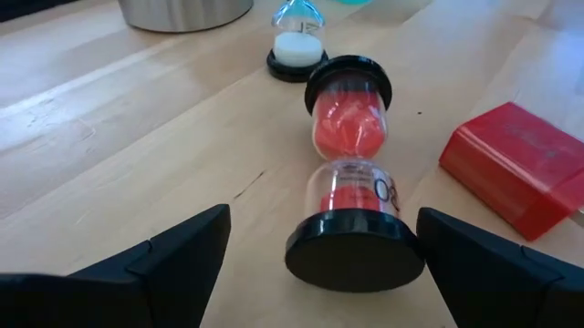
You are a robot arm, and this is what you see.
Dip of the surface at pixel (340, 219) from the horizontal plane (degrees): 13
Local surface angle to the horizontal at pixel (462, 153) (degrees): 87
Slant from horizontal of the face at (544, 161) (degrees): 2
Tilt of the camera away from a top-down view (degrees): 41
